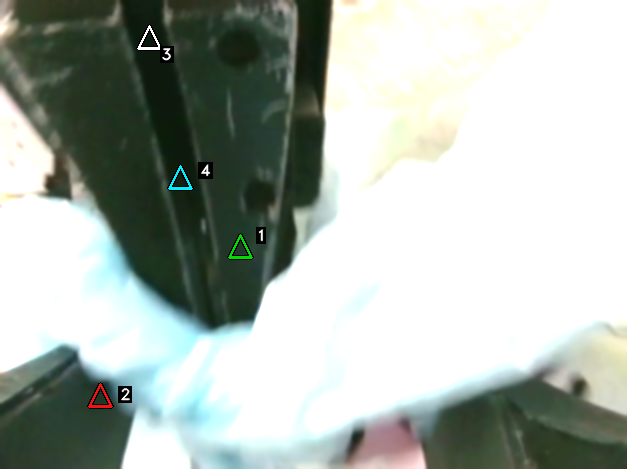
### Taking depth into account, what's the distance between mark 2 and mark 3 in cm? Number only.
7.3

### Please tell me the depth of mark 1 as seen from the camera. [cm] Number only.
12.2

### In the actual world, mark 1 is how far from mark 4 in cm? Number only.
2.1

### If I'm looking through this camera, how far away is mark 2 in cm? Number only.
11.1

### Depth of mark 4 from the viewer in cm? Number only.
11.4

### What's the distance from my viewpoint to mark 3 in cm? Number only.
9.9

